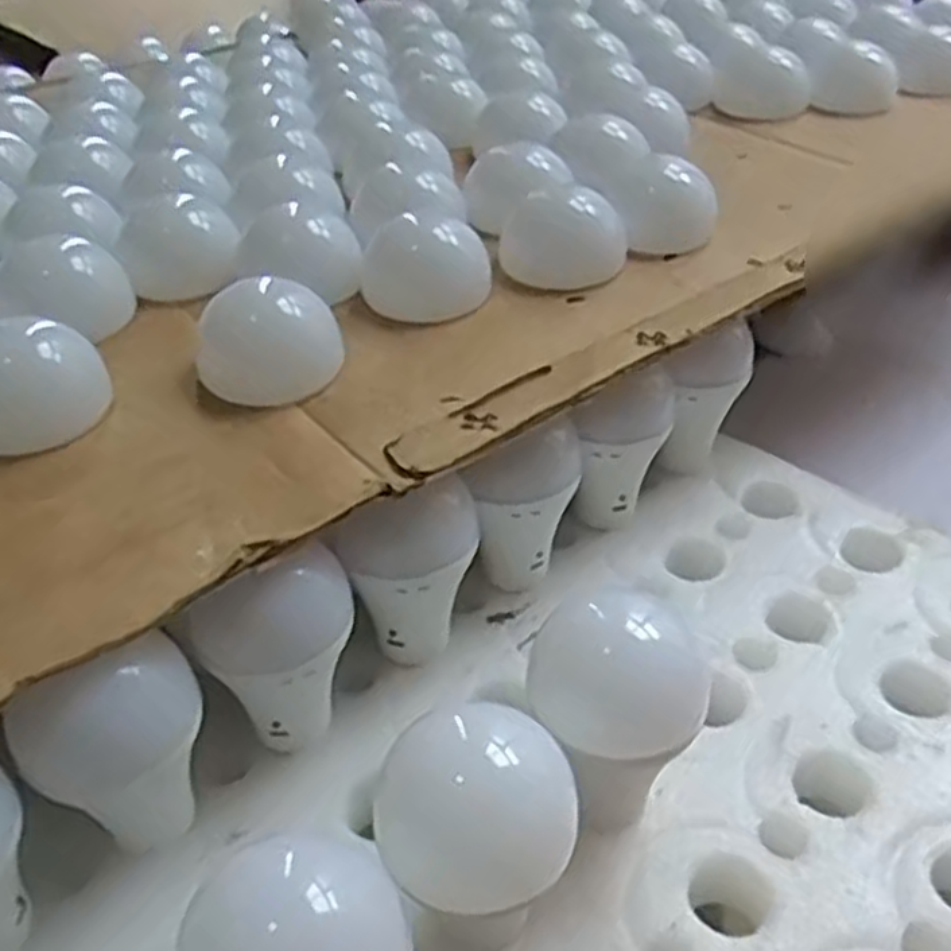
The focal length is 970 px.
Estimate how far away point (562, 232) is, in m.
0.502
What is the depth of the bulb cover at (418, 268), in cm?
49.8
